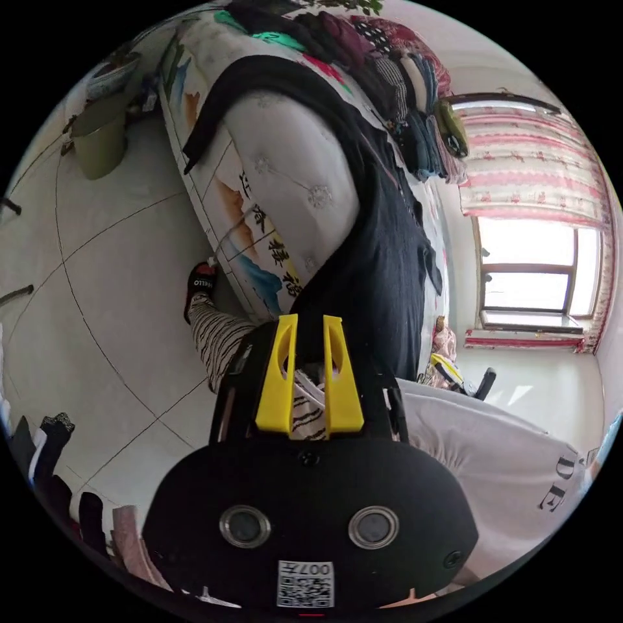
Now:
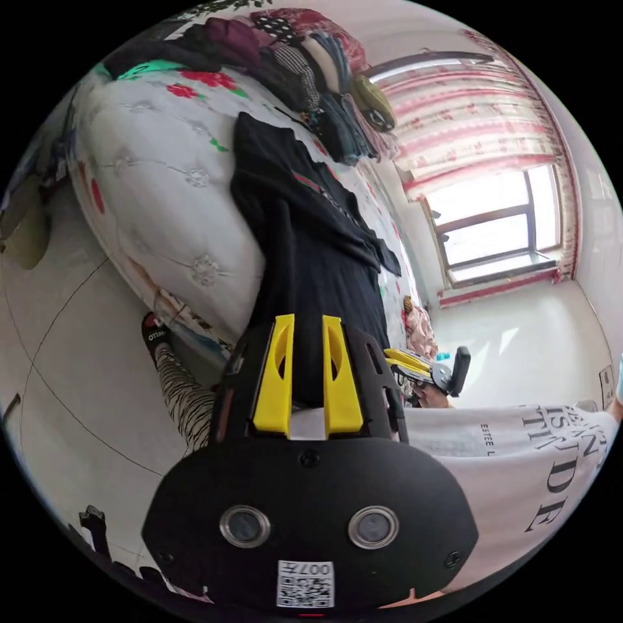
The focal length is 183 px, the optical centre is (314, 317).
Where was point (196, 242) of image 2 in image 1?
[317, 179]
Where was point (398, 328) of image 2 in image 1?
[426, 342]
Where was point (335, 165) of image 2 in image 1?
[408, 174]
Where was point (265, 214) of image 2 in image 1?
[366, 184]
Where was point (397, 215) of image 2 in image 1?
[449, 240]
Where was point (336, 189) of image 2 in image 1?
[408, 194]
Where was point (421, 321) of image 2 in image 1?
[448, 342]
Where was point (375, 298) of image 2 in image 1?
[419, 299]
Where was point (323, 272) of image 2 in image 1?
[391, 250]
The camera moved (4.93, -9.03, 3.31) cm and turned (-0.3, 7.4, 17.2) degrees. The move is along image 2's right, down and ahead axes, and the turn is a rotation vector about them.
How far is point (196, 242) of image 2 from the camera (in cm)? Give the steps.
In image 1: (317, 179)
Lens distortion: too large to triangulate
Estimated depth ≈ 15.9 cm
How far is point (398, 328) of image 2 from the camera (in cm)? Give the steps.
In image 1: (426, 342)
Lens distortion: too large to triangulate
Estimated depth ≈ 72.7 cm
